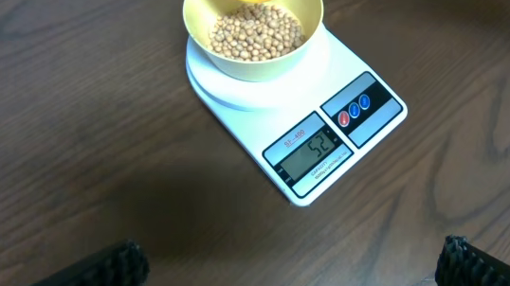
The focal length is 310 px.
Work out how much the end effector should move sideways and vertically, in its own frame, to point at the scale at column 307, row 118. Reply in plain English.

To line the gripper up with the scale at column 307, row 118 in its own frame, it should move 12 mm to the right and 28 mm down.

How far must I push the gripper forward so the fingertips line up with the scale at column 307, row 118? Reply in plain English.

Close to 202 mm.

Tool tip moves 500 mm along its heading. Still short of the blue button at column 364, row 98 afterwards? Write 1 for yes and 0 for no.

0

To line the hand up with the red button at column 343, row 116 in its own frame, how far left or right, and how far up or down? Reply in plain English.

Go 47 mm to the right and 27 mm down.

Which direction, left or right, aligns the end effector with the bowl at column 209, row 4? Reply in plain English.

Confirmed: left.

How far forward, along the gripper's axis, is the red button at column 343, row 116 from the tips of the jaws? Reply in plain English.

That'd be 209 mm.

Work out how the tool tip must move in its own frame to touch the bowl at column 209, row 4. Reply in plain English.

Measured from the fingertips in the end effector's frame, the bowl at column 209, row 4 lies 78 mm to the left, 70 mm up and 241 mm forward.

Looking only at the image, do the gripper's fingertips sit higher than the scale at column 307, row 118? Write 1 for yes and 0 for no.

0.

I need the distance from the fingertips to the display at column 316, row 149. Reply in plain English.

190 mm in a straight line.

